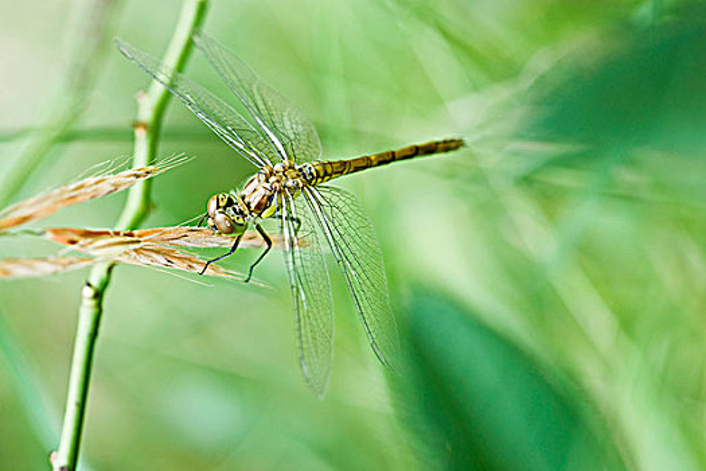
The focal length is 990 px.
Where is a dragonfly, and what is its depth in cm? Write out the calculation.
Pixel: (293, 202)
Edges: (194, 35), (393, 369)
Span in pixels = √((393 − 194)² + (369 − 35)²) = 389 px
Physical span ≈ 4.9 cm
Depth = focal length × physical span / span in pixels = 990 × 4.9 / 389 = 12.5 cm
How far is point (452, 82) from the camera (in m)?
0.167
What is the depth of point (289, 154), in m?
0.134
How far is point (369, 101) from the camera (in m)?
0.179
